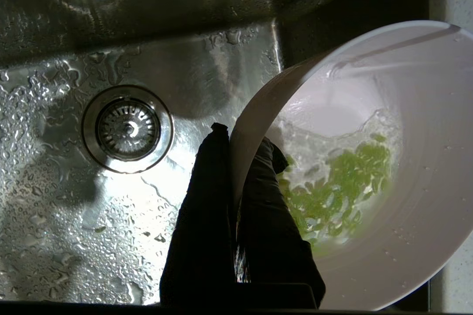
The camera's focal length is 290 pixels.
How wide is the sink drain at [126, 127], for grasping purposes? About 11.4 centimeters
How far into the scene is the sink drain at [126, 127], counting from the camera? About 37.3 centimeters
